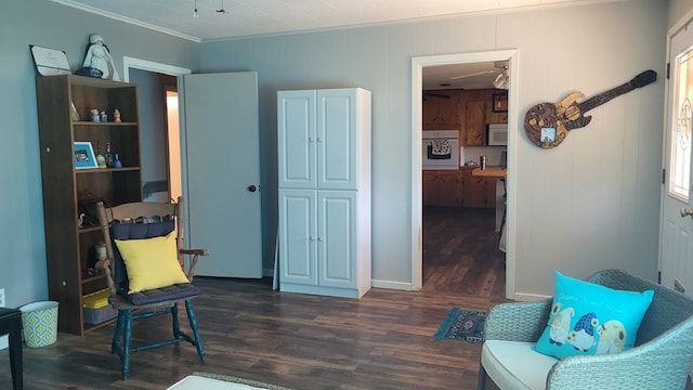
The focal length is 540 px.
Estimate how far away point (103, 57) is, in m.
4.19
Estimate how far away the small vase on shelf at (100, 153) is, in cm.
417.2
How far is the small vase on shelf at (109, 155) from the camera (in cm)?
436.5
